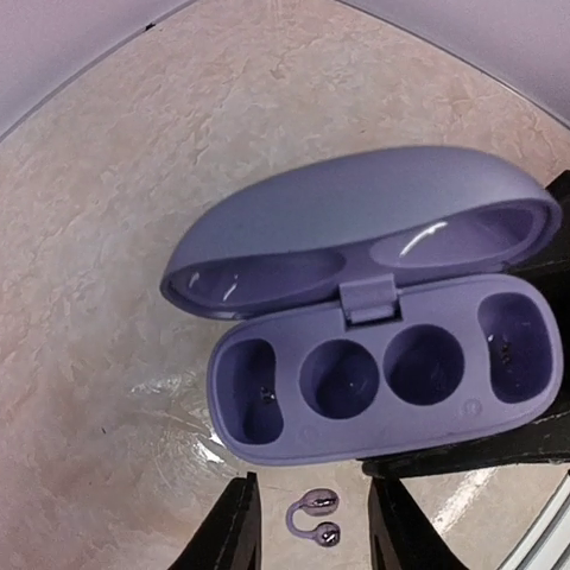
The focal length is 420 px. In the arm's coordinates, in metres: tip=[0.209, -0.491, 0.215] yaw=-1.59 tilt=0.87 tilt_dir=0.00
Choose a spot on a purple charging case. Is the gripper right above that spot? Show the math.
Purple charging case: pixel (385, 341)
Where the gripper would land: (318, 472)
Gap right in the picture ≈ 0.012 m
Gap up in the picture ≈ 0.026 m
Picture right, in the arm's axes = (cos(yaw), sin(yaw)) = (cos(-1.59), sin(-1.59)) = (-0.019, -1.000)
Picture up, in the arm's axes = (-sin(yaw), cos(yaw)) = (1.000, -0.019)
Move = gap right * picture right + gap up * picture up = 0.012 * (-0.019, -1.000) + 0.026 * (1.000, -0.019) = (0.026, -0.012) m
Goal = tip + move = (0.209, -0.491) + (0.026, -0.012) = (0.235, -0.503) m
Length of the move = sqrt(0.026^2 + (-0.012)^2) = 0.029 m
Lined up (within 0.02 m)? 0.029 >= 0.02, so no
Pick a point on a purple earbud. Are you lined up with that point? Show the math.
Purple earbud: pixel (320, 501)
Where the gripper would land: (318, 472)
Gap right in the picture ≈ 0.000 m
Gap up in the picture ≈ -0.021 m
Picture right, in the arm's axes = (cos(yaw), sin(yaw)) = (cos(-1.59), sin(-1.59)) = (-0.019, -1.000)
Picture up, in the arm's axes = (-sin(yaw), cos(yaw)) = (1.000, -0.019)
Move = gap right * picture right + gap up * picture up = 0.000 * (-0.019, -1.000) + (-0.021) * (1.000, -0.019) = (-0.021, 0.000) m
Goal = tip + move = (0.209, -0.491) + (-0.021, 0.000) = (0.188, -0.491) m
Length of the move = sqrt((-0.021)^2 + 0.000^2) = 0.021 m
Lined up (within 0.02 m)? 0.021 >= 0.02, so no
